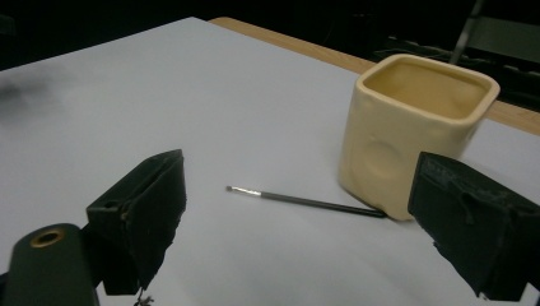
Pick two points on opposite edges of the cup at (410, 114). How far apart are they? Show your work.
True size ≈ 13.1 cm
Edge pixels: (359, 197), (442, 63)
Size in pixels = √((442 - 359)² + (197 - 63)²) = 158 px
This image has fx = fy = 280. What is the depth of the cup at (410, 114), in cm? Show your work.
Distance = focal length × true size / size in pixels = 280 × 13.1 / 158 = 23.2 cm
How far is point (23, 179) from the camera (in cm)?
29.6
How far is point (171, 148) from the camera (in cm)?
32.6
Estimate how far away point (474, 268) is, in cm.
6.7
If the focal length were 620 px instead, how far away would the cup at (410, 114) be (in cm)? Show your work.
Distance = focal length × true size / size in pixels = 620 × 13.1 / 158 = 51.4 cm
